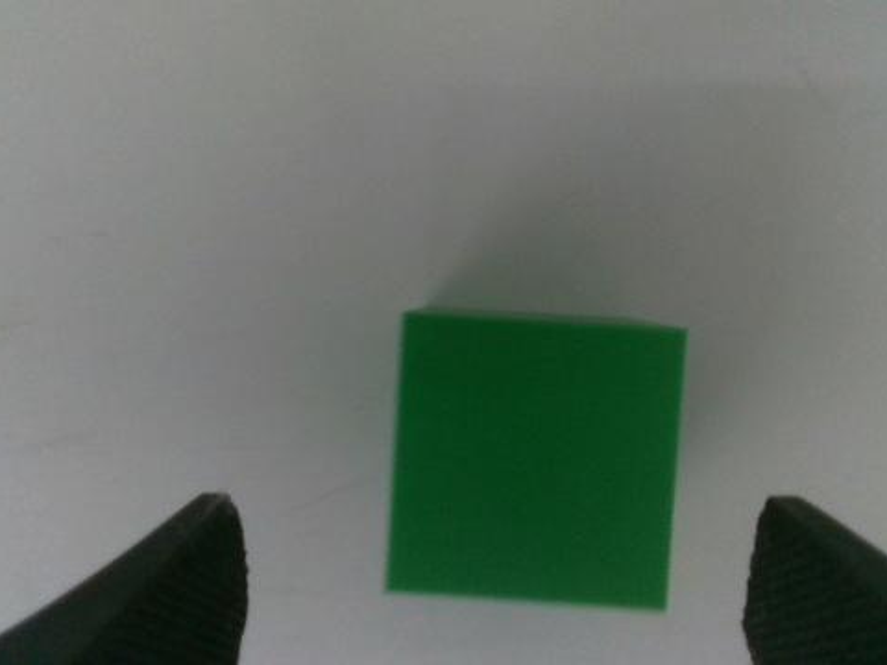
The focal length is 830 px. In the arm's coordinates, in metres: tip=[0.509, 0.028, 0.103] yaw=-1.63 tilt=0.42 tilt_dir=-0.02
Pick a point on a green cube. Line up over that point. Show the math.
Green cube: pixel (533, 499)
Spot straight below the gripper: (489, 536)
Offset right in the image: about 0.008 m
Offset up in the image: about 0.006 m
Image right, in the arm's axes = (cos(yaw), sin(yaw)) = (cos(-1.63), sin(-1.63)) = (-0.059, -0.998)
Image up, in the arm's axes = (-sin(yaw), cos(yaw)) = (0.998, -0.059)
Move = offset right * image right + offset up * image up = 0.008 * (-0.059, -0.998) + 0.006 * (0.998, -0.059) = (0.006, -0.008) m
Target = tip + move = (0.509, 0.028) + (0.006, -0.008) = (0.515, 0.020) m
Length of the move = sqrt(0.006^2 + (-0.008)^2) = 0.010 m
Lined up before the move (within 0.02 m)? 0.010 < 0.02, so yes
